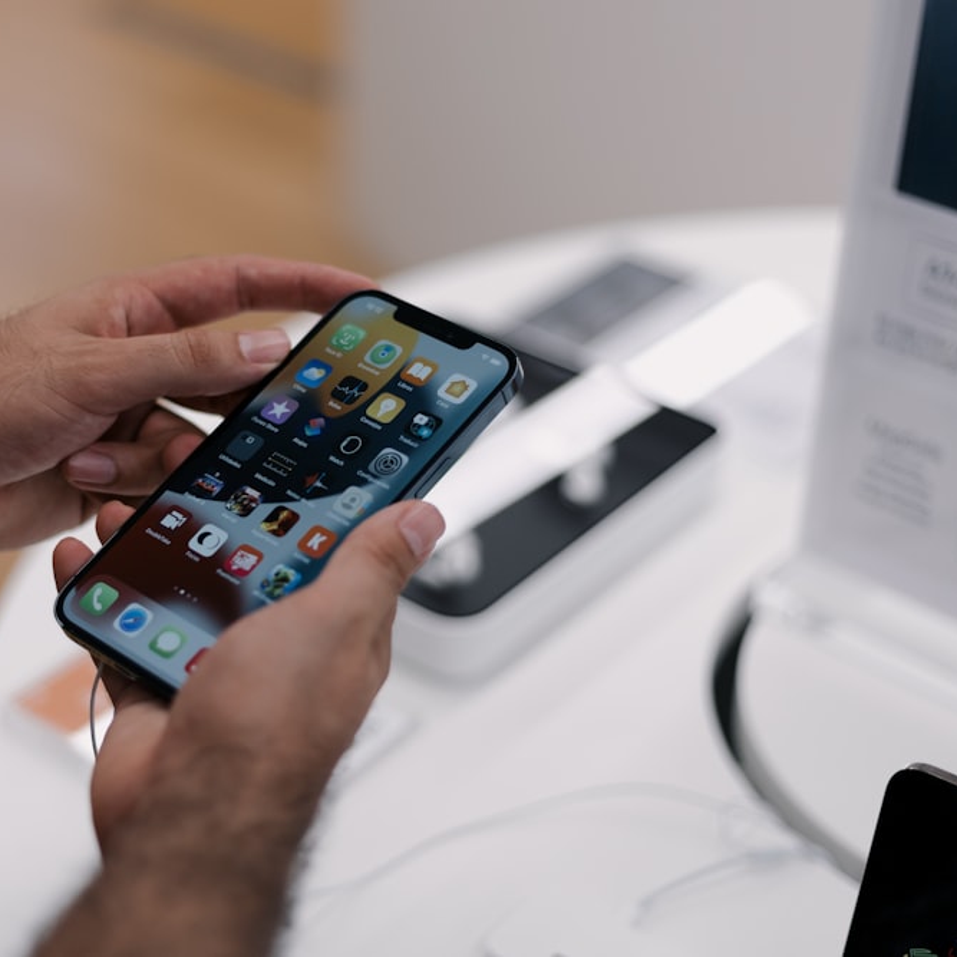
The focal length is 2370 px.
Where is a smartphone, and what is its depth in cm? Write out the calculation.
Location: (287, 481)
Opposite edges: (89, 649), (468, 330)
Size in the image = √((468 - 89)² + (649 - 330)²) = 495 px
Actual size ≈ 15.6 cm
Depth = focal length × actual size / size in the image = 2370 × 15.6 / 495 = 74.7 cm
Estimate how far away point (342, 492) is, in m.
0.74
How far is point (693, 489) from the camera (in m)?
0.93
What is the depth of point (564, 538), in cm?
88.4
